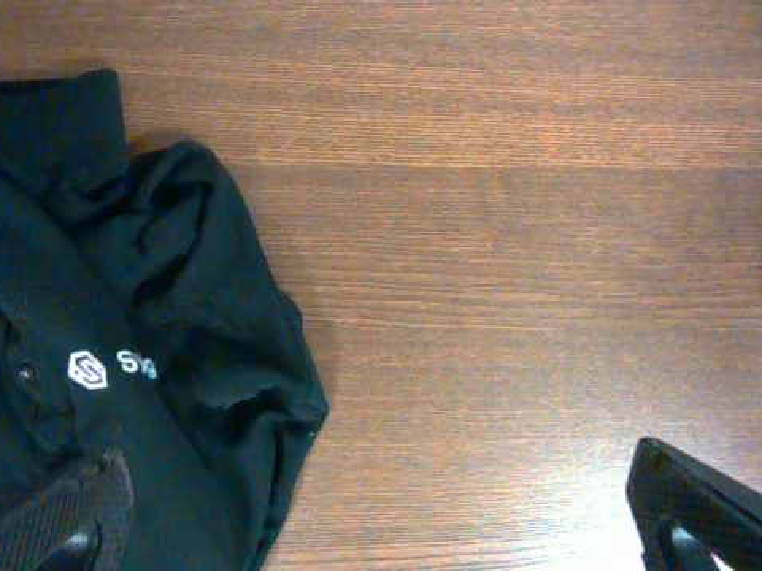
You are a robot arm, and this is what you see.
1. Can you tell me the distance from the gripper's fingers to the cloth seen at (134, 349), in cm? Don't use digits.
Twenty-one centimetres.
